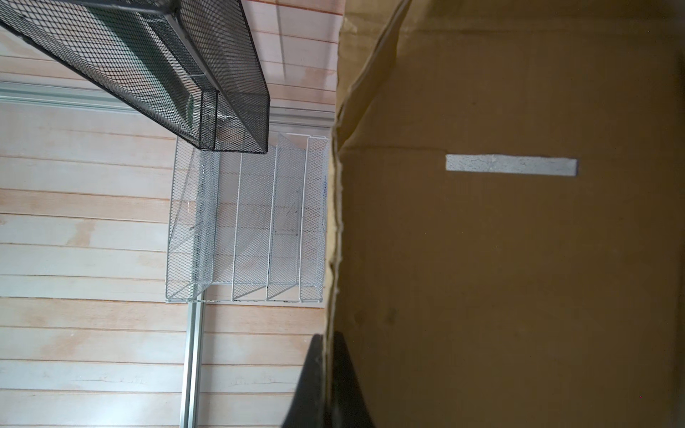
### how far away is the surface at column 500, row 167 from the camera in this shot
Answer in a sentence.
Its depth is about 13.7 cm.

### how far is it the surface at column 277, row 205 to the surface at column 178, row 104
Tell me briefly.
Best guess: 30.3 cm.

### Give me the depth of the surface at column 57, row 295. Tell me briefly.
Somewhere near 57.2 cm.

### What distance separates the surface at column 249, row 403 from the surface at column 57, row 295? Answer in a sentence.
I get 52.1 cm.

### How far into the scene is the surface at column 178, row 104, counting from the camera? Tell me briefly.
Somewhere near 33.4 cm.

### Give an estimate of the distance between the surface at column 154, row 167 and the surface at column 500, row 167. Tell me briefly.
69.2 cm or so.

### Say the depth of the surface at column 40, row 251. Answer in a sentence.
The camera is 57.0 cm from the surface at column 40, row 251.

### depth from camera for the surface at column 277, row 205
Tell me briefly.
Looks like 59.6 cm.

